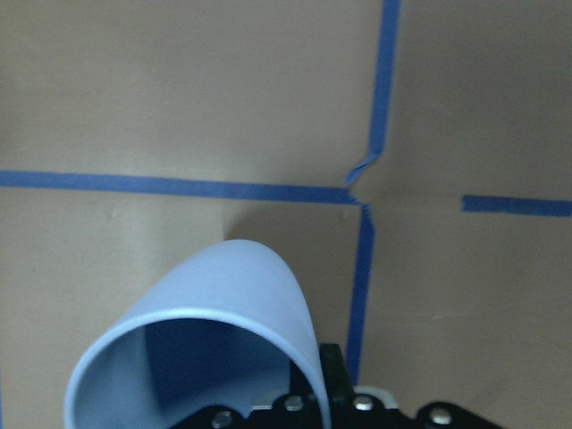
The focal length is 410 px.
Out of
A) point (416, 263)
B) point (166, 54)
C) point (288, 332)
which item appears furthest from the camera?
point (416, 263)

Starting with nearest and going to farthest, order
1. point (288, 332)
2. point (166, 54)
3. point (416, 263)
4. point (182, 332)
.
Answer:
point (288, 332) < point (182, 332) < point (166, 54) < point (416, 263)

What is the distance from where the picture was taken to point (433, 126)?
0.800ft

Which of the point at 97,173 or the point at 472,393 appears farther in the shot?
the point at 472,393

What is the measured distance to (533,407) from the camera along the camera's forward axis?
27.7cm

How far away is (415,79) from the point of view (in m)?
0.24

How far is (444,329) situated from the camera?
267mm

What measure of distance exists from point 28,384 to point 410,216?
27.5cm

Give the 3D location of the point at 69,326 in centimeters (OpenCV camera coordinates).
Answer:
(-14.3, 7.3, 26.8)

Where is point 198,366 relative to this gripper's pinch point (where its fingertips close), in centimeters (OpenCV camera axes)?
(-5.5, 1.4, 3.4)

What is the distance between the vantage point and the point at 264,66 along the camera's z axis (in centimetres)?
23.8

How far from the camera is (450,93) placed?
0.789 ft

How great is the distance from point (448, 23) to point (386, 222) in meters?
0.12

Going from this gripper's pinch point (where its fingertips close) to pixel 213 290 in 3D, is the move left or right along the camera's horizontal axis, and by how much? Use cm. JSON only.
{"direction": "left", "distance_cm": 3.7}

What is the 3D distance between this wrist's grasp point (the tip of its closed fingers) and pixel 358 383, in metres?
0.13

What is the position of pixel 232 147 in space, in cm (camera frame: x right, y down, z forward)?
(-3.4, -3.9, 24.7)

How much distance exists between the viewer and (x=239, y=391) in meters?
0.19

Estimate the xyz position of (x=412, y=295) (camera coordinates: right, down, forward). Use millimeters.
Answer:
(78, 52, 263)

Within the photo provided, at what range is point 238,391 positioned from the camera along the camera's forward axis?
0.612 ft

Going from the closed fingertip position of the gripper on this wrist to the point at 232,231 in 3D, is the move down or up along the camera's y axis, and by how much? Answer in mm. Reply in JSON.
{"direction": "up", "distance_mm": 47}

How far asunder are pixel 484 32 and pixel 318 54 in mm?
95

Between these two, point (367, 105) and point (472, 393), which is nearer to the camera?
point (367, 105)

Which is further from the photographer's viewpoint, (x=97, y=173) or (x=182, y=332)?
(x=97, y=173)

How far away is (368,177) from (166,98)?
128mm

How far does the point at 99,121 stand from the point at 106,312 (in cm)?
12.0

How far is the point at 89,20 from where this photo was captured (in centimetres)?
23.4

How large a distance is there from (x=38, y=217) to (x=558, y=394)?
0.36 metres
